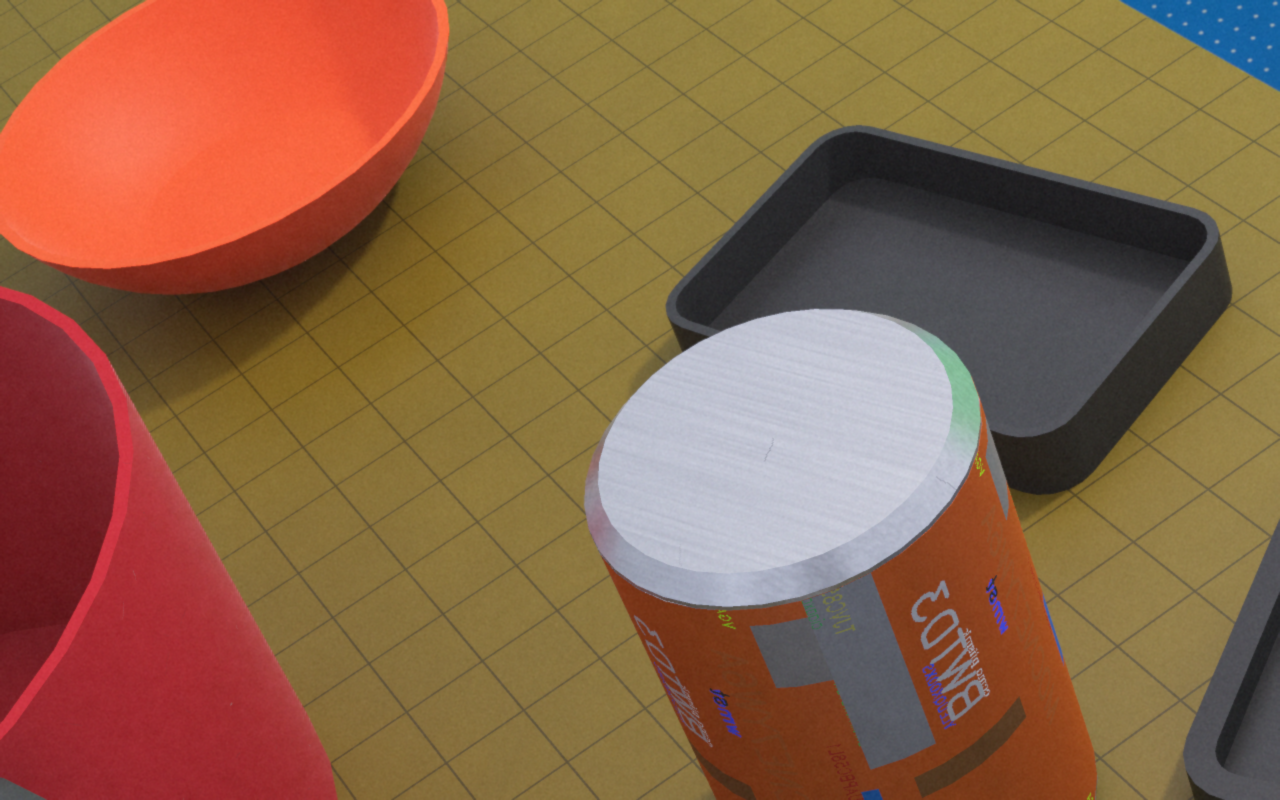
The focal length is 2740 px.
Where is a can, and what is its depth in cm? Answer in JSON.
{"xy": [835, 570], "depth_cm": 46.5}
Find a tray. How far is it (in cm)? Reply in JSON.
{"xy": [985, 279], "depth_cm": 66.9}
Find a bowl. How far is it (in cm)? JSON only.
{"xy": [218, 138], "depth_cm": 82.3}
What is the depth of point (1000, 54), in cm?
73.8
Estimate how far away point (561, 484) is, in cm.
66.8
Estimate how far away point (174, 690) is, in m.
0.534
